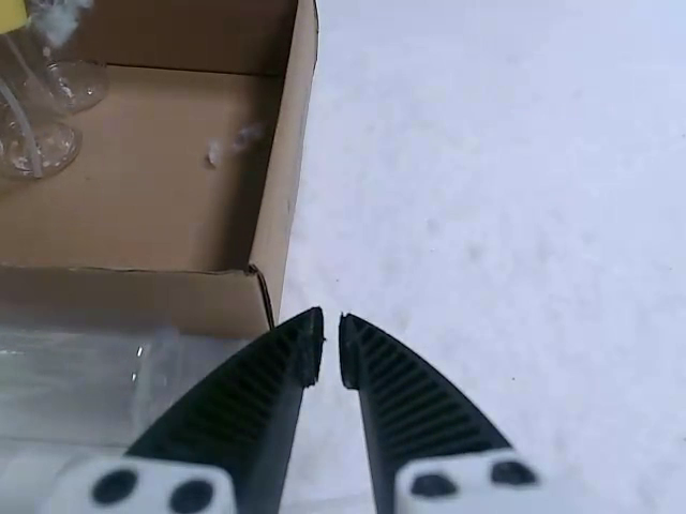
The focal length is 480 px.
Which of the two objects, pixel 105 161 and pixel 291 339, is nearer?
pixel 291 339

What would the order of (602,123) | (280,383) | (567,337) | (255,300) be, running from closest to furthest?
(280,383) → (255,300) → (567,337) → (602,123)

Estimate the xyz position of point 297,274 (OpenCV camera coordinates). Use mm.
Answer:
(-22, 7, 195)

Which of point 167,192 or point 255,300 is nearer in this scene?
point 255,300

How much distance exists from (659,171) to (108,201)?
25.7 cm

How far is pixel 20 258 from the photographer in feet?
0.629

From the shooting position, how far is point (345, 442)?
165 mm

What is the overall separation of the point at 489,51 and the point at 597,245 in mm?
130

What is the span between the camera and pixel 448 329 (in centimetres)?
18.8

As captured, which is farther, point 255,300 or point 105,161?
point 105,161

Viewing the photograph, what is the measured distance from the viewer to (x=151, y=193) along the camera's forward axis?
0.211 meters

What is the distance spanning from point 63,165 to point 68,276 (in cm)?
9.9

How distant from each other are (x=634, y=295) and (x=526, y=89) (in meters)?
0.123

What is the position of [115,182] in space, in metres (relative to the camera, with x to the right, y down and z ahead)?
(-0.104, -0.033, 0.213)

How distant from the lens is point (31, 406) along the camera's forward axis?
0.162m

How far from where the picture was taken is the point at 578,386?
0.181 m

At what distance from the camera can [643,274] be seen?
0.208 meters

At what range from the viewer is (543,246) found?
0.692 ft

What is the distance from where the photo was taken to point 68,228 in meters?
0.200

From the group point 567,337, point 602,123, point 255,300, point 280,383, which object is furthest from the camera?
point 602,123

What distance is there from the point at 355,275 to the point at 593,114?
161 mm

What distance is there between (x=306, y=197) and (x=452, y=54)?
12.9 centimetres

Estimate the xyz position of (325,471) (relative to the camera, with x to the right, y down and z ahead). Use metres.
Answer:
(-0.009, 0.071, 0.160)
